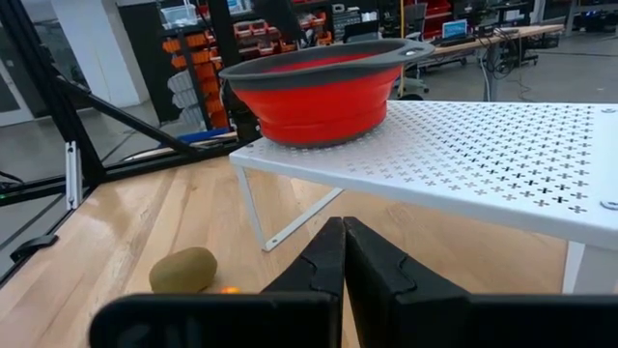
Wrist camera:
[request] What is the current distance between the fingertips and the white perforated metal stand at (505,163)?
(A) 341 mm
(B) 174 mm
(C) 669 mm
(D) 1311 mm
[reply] B
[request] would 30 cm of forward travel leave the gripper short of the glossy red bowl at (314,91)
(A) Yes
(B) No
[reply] B
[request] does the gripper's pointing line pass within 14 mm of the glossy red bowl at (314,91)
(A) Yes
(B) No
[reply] B
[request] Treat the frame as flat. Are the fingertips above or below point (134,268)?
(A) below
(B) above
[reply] B
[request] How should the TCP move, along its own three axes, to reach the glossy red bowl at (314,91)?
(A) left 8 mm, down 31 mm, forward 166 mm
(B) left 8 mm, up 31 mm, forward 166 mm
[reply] B
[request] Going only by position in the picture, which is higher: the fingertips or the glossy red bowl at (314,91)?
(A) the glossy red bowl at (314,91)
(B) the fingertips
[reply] A
